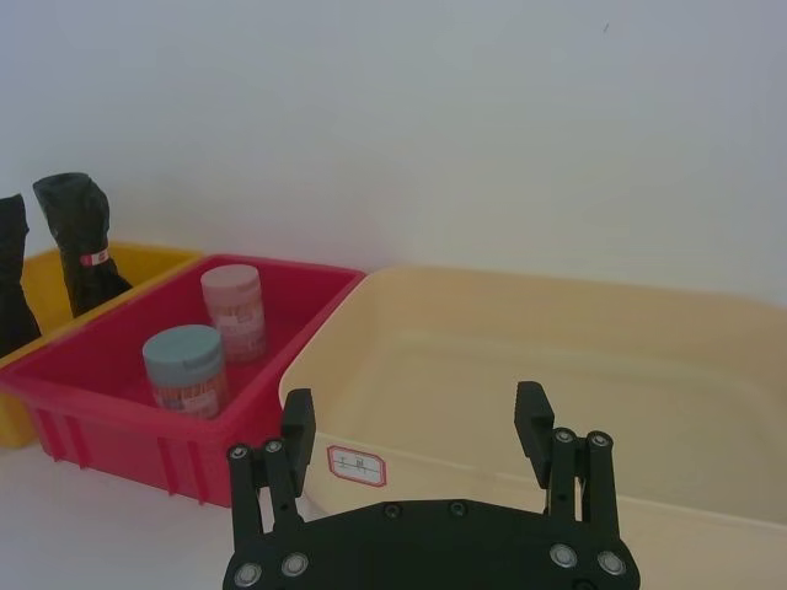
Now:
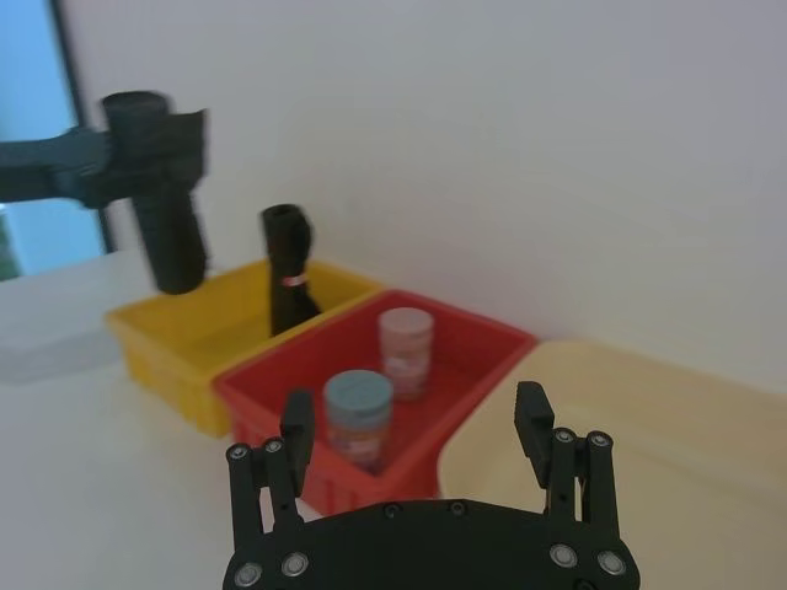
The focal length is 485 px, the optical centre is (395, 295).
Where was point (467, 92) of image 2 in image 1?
[252, 32]
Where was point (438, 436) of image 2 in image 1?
[275, 370]
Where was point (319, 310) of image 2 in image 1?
[130, 285]
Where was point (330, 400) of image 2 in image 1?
[150, 358]
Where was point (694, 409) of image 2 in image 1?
[506, 307]
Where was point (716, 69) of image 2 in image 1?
out of view
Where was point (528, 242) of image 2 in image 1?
[339, 180]
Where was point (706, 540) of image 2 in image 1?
hidden
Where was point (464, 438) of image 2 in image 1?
[302, 366]
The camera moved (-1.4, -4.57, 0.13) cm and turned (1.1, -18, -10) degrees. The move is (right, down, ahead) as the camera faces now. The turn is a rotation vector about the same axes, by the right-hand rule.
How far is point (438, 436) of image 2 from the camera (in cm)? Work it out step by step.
In image 1: (275, 370)
Lens distortion: small
With the camera's turn undone = (275, 370) rotated by (-1.1, 18, 10) degrees = (417, 369)
Disparity in y = 369 − 436 = -67 px
Pixels from centre = 369 − 295 = 74 px
Depth = (focal length × move down − pixels from centre × move ahead) ÷ disparity = (485 × (-4.57) − 74 × 0.13) ÷ (-67) = (-2216.45 − 9.62) ÷ (-67) = -2226.07 ÷ (-67) = 33.2 cm
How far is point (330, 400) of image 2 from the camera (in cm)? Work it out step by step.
In image 1: (150, 358)
Lens distortion: small
With the camera's turn undone = (150, 358) rotated by (-1.1, 18, 10) degrees = (312, 334)
Disparity in y = 334 − 400 = -66 px
Pixels from centre = 334 − 295 = 39 px
Depth = (focal length × move down − pixels from centre × move ahead) ÷ disparity = (485 × (-4.57) − 39 × 0.13) ÷ (-66) = (-2216.45 − 5.07) ÷ (-66) = -2221.52 ÷ (-66) = 33.7 cm
